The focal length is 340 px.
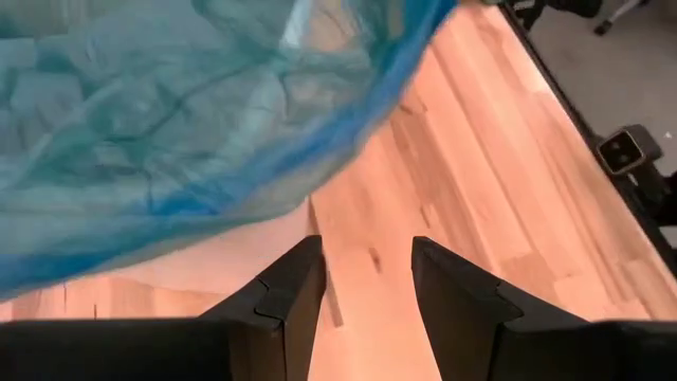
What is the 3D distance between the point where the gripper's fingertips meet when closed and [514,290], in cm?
4.8

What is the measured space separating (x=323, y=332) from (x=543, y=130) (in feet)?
1.230

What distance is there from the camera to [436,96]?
46.2cm

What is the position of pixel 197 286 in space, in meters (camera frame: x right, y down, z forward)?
(-0.145, 0.093, 0.344)

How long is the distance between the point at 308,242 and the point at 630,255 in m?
0.443

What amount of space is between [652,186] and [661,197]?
0.015m

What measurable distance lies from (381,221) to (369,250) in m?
0.036

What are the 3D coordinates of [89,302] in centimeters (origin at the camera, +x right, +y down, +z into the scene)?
(-24.7, 10.6, 33.2)

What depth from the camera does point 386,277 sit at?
0.358 metres

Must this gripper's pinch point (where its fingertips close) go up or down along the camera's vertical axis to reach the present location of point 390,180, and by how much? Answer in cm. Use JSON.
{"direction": "up", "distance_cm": 3.5}

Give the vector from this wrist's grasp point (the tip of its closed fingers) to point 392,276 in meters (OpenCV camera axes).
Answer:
(0.044, 0.067, 0.249)

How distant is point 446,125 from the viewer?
44.2 cm

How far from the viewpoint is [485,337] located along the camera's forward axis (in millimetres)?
64

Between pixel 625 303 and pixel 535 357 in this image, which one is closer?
pixel 535 357

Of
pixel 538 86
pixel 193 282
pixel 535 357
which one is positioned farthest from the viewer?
pixel 538 86

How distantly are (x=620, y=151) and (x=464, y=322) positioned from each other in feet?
1.476

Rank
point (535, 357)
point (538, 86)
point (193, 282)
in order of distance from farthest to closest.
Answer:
point (538, 86), point (193, 282), point (535, 357)

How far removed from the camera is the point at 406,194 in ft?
1.308

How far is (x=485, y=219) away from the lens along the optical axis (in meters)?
0.391

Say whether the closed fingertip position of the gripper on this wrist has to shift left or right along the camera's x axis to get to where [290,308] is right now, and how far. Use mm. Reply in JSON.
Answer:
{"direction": "left", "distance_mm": 19}

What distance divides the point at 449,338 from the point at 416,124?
1.272 ft

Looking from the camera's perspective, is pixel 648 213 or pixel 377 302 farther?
pixel 648 213

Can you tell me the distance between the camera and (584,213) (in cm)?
40.0

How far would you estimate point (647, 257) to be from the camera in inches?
15.01

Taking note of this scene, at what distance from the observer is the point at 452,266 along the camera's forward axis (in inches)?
3.26

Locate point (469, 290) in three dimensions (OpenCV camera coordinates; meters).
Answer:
(0.026, 0.020, 0.070)

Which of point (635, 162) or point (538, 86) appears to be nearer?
point (635, 162)
